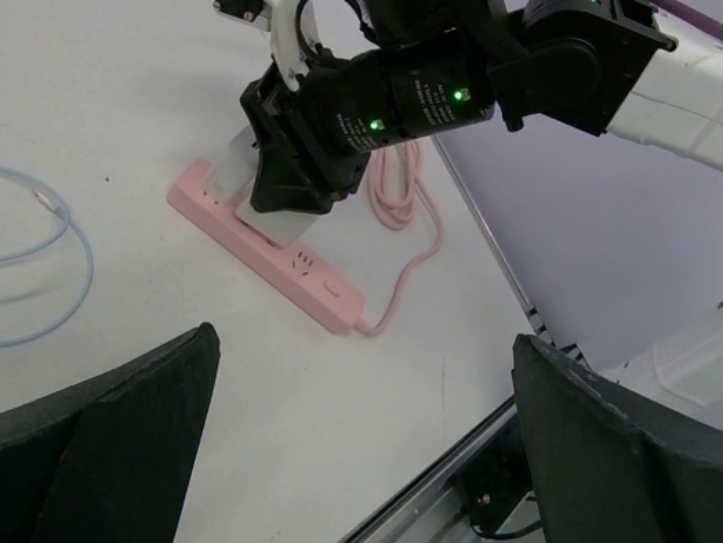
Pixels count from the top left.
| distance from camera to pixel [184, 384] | 13 cm |
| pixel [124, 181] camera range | 45 cm |
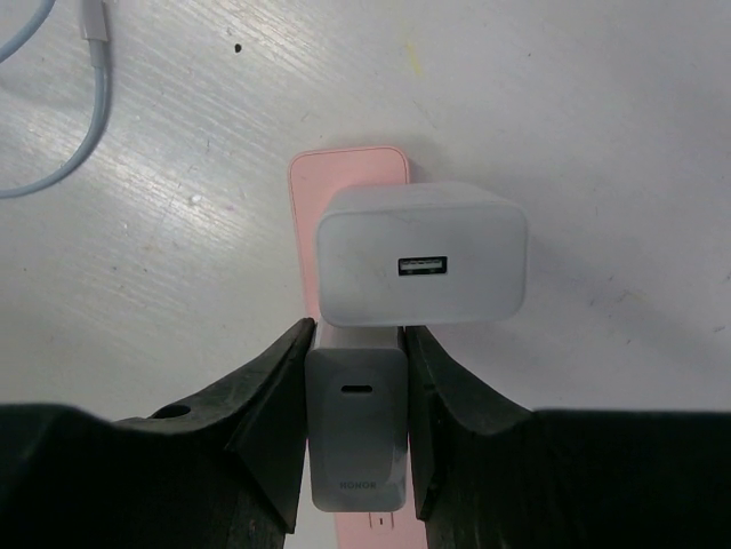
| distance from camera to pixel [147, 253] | 20 cm |
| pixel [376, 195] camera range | 13 cm |
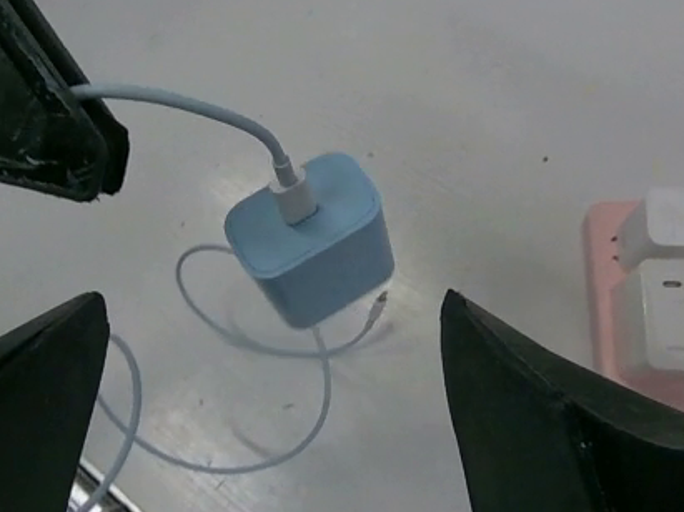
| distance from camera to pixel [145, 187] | 48 cm |
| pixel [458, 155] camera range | 45 cm |
